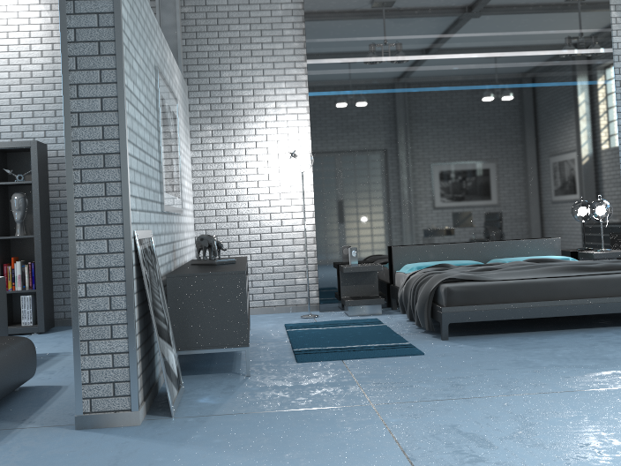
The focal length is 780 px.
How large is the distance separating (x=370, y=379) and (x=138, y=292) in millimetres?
1539

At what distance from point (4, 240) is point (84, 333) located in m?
4.44

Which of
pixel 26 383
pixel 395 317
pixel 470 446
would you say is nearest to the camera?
pixel 470 446

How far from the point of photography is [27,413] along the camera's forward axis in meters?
4.35

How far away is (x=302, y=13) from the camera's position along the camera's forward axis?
335 inches

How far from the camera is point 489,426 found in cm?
363

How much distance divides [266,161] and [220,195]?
0.63 metres

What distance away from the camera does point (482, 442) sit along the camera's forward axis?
3.39 m

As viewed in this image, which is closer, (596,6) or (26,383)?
(26,383)

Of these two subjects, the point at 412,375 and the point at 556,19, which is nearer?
the point at 412,375

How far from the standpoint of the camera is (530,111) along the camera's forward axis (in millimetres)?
8551

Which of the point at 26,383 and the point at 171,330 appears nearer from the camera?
the point at 171,330

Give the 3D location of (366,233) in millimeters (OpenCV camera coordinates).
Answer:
(602, 2, 8432)

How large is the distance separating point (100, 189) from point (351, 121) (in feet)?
15.8

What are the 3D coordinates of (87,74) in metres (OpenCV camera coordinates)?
(-1.13, -0.80, 3.93)

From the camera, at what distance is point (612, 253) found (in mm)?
8123

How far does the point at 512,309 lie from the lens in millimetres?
6141

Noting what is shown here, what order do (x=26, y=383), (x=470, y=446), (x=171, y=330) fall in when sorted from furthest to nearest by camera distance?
(x=26, y=383) > (x=171, y=330) > (x=470, y=446)

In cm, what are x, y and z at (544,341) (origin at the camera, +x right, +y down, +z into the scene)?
(174, 80, 588)

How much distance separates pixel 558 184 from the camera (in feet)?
28.2

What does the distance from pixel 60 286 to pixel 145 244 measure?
14.3 ft

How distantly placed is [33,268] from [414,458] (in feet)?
18.4

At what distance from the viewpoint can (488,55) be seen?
8.51m
